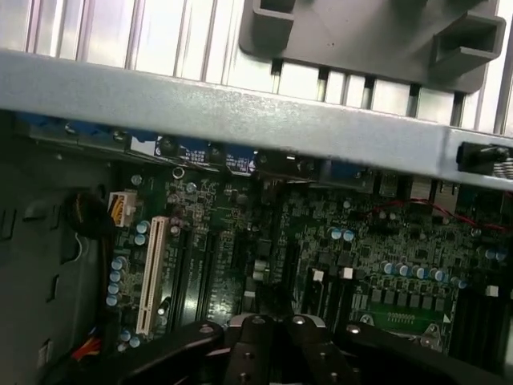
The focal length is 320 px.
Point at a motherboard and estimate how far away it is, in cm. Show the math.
Pixel: (383, 257)
Endpoints: (114, 258), (506, 259)
Size in the image = √((506 - 114)² + (259 - 258)²) = 392 px
True size ≈ 30.4 cm
Depth = focal length × true size / size in the image = 320 × 30.4 / 392 = 24.8 cm
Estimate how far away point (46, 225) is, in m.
0.166
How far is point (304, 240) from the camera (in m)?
0.245
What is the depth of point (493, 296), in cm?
24.3
